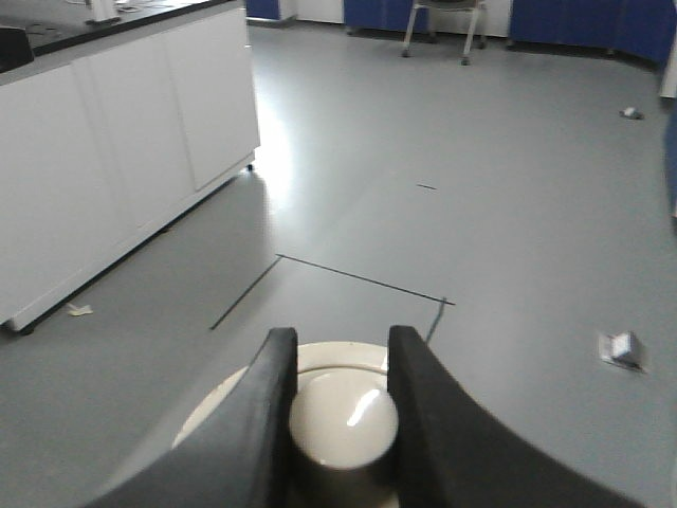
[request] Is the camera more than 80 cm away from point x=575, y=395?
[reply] yes
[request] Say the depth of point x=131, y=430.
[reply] 127 cm
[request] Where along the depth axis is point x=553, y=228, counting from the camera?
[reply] 205 cm
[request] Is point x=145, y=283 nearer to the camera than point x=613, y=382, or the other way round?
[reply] point x=613, y=382
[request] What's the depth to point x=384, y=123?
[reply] 302 cm
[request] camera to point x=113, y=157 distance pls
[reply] 168 cm
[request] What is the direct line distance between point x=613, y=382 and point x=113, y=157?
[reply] 161 cm
